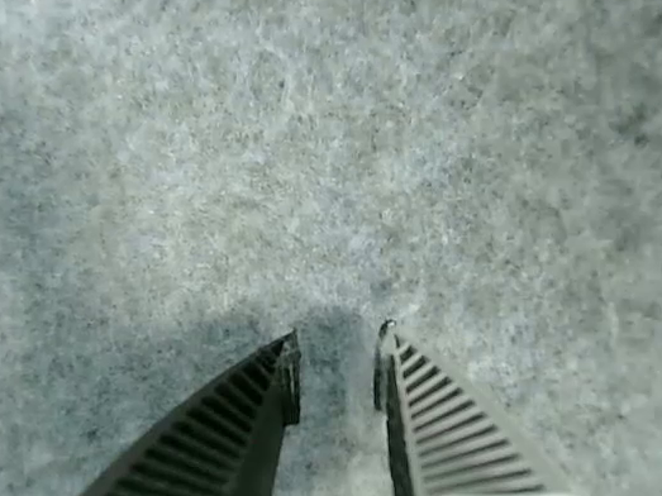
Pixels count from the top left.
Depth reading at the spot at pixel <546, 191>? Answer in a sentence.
The camera's distance to the spot at pixel <546, 191> comes out to 12.5 cm.
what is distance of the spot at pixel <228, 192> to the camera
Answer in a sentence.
The distance between the lens and the spot at pixel <228, 192> is 14.1 cm.
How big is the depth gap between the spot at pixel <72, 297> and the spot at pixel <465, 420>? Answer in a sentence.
The spot at pixel <72, 297> is farther from the camera than the spot at pixel <465, 420> by 5.8 cm.
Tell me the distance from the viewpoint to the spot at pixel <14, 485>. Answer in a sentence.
The camera's distance to the spot at pixel <14, 485> comes out to 15.4 cm.
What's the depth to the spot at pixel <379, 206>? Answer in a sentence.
The camera is separated from the spot at pixel <379, 206> by 13.3 cm.
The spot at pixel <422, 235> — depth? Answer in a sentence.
The spot at pixel <422, 235> lies at roughly 13.1 cm from the camera.
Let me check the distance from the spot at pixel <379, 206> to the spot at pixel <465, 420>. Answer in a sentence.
From the spot at pixel <379, 206> to the spot at pixel <465, 420> it is 5.6 cm.
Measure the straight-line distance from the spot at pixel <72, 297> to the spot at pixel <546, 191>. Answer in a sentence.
The Euclidean distance from the spot at pixel <72, 297> to the spot at pixel <546, 191> measures 12.0 cm.
